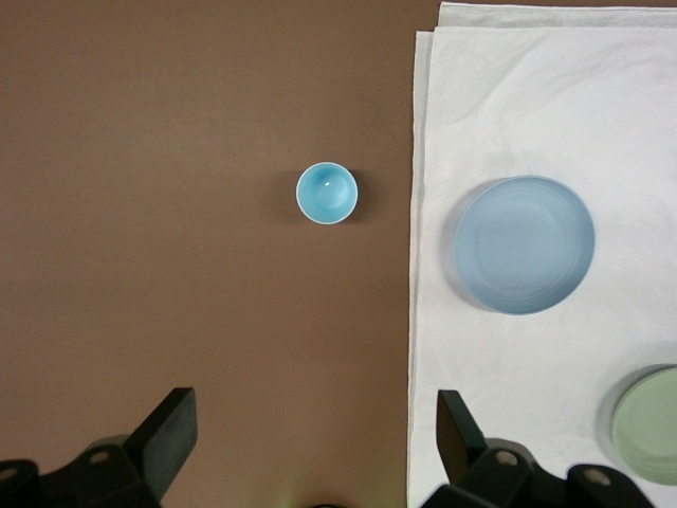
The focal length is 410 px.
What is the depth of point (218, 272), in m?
0.616
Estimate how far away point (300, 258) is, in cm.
61.0
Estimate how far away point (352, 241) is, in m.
0.603
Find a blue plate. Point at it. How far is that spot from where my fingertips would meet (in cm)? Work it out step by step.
Where the fingertips would meet: pixel (316, 413), depth ≈ 16.4 cm
Blue plate: pixel (523, 243), depth ≈ 58.8 cm
Ahead = object depth - fingertip depth = 58.8 - 16.4 = 42.4 cm
Right of the fingertips ≈ 27.1 cm
Down from the fingertips ≈ -8.3 cm
Total distance = √(ahead² + right² + down²) = √(42.4² + 27.1² + (-8.3)²) = 51.0 cm
